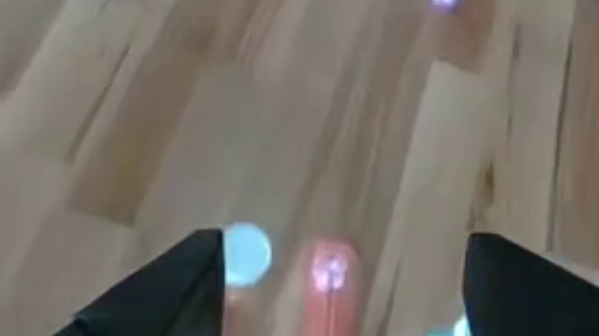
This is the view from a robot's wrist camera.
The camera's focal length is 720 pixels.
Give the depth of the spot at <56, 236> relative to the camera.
0.371 m
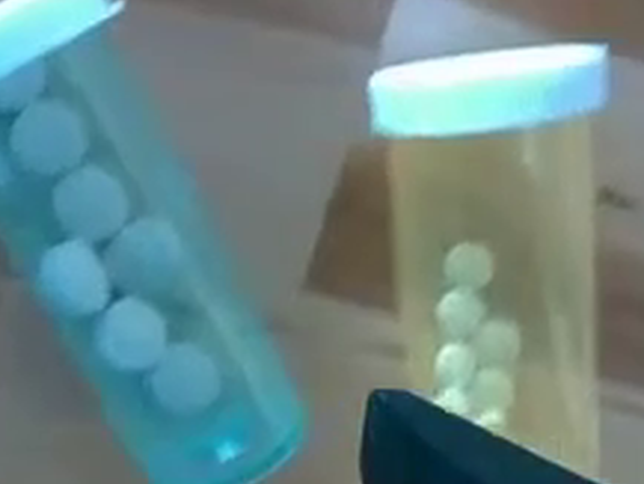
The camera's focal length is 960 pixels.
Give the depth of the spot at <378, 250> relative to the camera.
0.137 m
